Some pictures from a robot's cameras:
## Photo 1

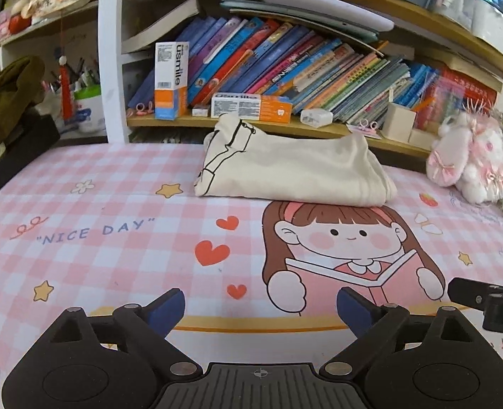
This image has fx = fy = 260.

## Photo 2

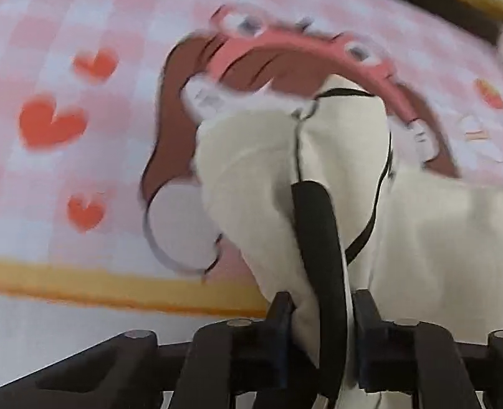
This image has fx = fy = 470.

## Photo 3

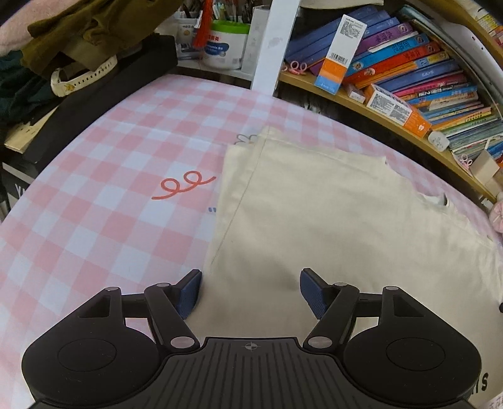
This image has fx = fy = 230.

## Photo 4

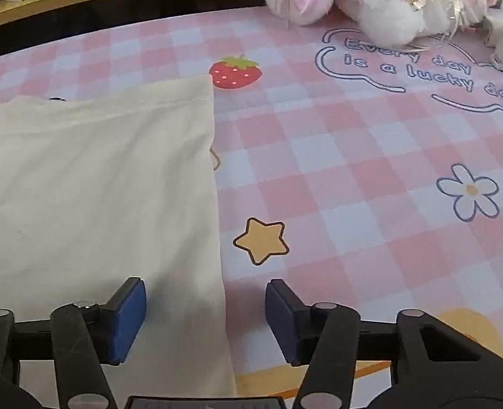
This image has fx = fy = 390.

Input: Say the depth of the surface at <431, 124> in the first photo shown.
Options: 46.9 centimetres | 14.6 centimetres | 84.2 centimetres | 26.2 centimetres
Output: 46.9 centimetres
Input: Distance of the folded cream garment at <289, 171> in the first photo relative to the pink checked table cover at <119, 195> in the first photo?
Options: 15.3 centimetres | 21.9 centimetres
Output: 21.9 centimetres
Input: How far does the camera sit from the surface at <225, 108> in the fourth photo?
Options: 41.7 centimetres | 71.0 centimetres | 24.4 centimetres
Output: 24.4 centimetres
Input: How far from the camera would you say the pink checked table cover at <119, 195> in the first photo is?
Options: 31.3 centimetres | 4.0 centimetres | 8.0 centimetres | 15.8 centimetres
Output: 31.3 centimetres
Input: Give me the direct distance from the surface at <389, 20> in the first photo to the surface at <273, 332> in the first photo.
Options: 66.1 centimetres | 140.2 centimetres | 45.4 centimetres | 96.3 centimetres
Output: 45.4 centimetres
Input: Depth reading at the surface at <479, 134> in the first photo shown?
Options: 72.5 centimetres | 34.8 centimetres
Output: 34.8 centimetres
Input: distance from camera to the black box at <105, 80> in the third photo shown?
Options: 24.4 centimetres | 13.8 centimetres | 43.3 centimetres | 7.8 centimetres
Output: 24.4 centimetres
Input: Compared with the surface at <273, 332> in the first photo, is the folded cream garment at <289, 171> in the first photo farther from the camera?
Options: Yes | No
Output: Yes
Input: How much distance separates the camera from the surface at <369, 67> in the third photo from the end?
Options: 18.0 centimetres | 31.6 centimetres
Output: 31.6 centimetres
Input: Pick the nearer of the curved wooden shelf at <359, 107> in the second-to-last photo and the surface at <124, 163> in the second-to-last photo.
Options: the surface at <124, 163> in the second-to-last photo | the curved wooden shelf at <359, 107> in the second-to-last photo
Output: the surface at <124, 163> in the second-to-last photo
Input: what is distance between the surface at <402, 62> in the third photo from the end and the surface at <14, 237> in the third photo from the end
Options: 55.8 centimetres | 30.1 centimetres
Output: 30.1 centimetres
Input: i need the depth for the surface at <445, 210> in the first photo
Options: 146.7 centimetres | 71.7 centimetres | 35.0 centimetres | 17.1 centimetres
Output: 35.0 centimetres
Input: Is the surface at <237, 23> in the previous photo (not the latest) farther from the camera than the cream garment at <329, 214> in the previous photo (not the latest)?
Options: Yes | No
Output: Yes
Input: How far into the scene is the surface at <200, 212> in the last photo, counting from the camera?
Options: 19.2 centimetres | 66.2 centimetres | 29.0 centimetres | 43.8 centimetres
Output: 19.2 centimetres
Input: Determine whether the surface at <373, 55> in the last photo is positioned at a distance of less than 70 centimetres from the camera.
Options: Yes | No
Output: Yes
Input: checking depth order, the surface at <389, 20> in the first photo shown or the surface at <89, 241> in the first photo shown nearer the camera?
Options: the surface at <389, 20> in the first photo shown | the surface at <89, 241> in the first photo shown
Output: the surface at <89, 241> in the first photo shown
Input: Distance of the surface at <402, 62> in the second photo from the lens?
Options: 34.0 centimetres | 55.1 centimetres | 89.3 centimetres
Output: 34.0 centimetres
